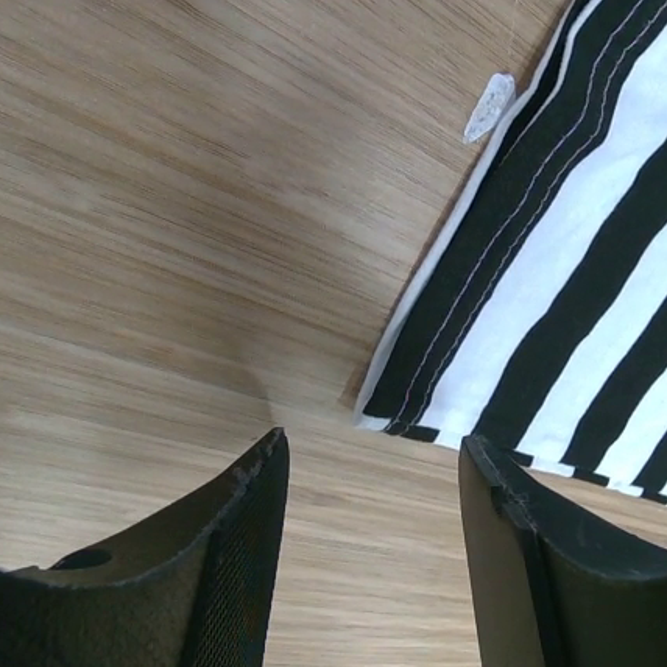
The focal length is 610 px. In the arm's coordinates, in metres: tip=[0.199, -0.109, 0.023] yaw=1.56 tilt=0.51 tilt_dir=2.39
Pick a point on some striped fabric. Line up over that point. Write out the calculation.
Striped fabric: at (644, 304)
Going straight down, the gripper lands at: (357, 414)
Offset right in the image ~ 0.087 m
Offset up in the image ~ 0.020 m
Image right, in the arm's axes = (cos(yaw), sin(yaw)) = (cos(1.56), sin(1.56)) = (0.011, 1.000)
Image up, in the arm's axes = (-sin(yaw), cos(yaw)) = (-1.000, 0.011)
Move = offset right * image right + offset up * image up = 0.087 * (0.011, 1.000) + 0.020 * (-1.000, 0.011) = (-0.019, 0.087) m
Target = tip + move = (0.199, -0.109) + (-0.019, 0.087) = (0.180, -0.022) m
Distance to move = sqrt((-0.019)**2 + 0.087**2) = 0.089 m
Lined up already (within 0.02 m)? 0.089 >= 0.02, so no
